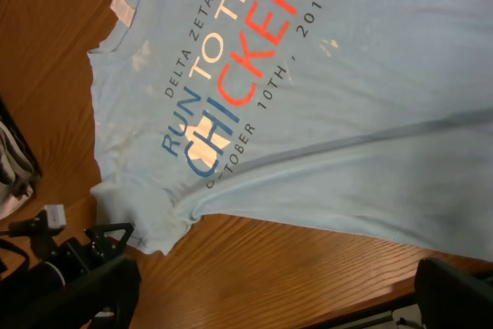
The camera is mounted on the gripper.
How far ahead of your fingertips is the cloth at pixel <359, 117>, counting only the way the gripper faces? Tell me briefly. About 0.275 m, forward only.
Is my end effector aligned on the cloth at pixel <359, 117> inside 0.05 m? (yes/no) no
